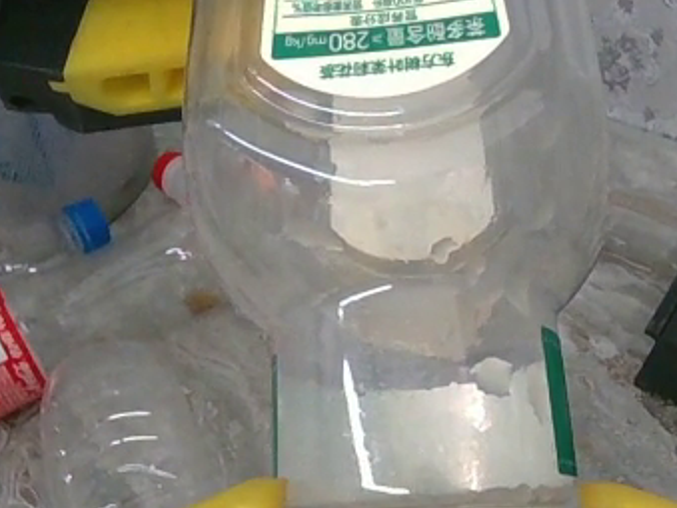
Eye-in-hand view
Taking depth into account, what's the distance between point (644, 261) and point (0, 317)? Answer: 0.353 m
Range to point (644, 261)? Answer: 0.456 m
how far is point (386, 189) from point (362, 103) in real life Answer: 0.011 m
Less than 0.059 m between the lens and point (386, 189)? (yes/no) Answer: no
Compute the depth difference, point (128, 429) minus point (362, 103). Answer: 0.307 m
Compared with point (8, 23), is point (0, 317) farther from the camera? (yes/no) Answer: yes
